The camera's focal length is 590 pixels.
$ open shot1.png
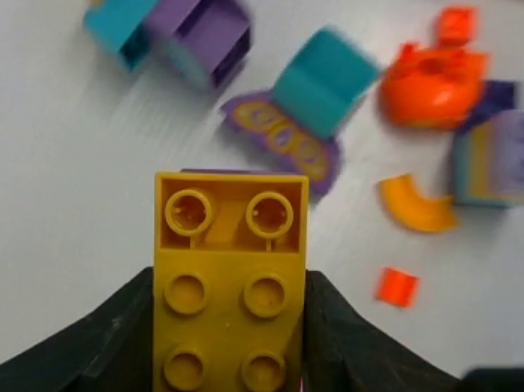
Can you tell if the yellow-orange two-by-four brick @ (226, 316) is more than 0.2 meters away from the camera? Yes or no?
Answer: No
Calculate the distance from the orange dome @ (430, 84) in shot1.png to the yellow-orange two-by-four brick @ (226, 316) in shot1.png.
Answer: They're about 0.194 meters apart.
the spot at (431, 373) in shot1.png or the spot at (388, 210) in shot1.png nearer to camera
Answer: It's the spot at (431, 373) in shot1.png.
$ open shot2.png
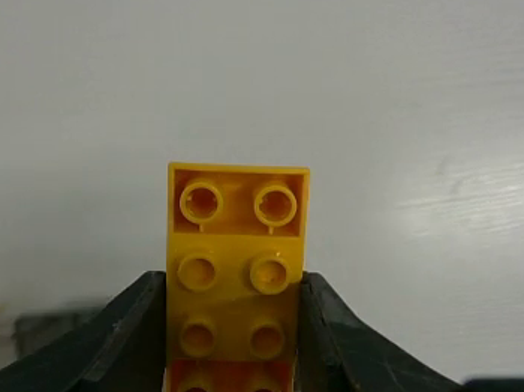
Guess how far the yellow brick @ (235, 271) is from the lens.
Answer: Its depth is about 0.134 meters.
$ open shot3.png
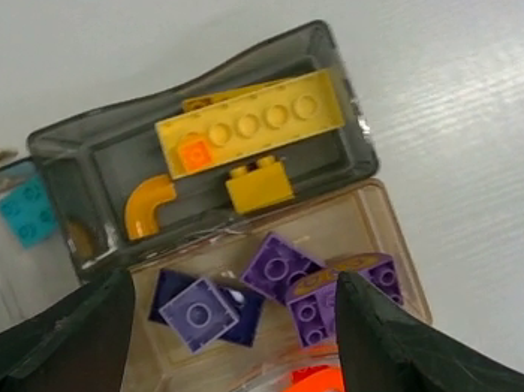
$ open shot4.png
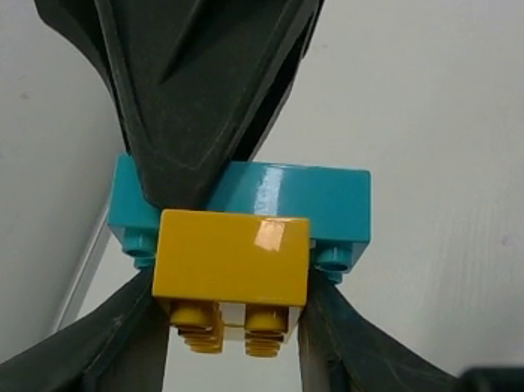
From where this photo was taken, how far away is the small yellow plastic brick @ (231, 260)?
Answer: The depth is 0.118 meters.
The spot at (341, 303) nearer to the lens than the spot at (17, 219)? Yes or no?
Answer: Yes
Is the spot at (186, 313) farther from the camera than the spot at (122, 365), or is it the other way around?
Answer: The spot at (186, 313), it's more distant.
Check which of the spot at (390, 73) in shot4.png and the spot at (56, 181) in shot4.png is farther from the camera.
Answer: The spot at (56, 181) in shot4.png, I'd say.
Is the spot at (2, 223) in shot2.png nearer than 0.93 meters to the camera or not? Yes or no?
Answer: Yes
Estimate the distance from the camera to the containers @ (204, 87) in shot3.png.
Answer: Looks like 0.310 meters.
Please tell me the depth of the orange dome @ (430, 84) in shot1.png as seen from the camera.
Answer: The orange dome @ (430, 84) in shot1.png sits about 0.277 meters away.
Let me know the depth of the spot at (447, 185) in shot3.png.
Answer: Looks like 0.347 meters.
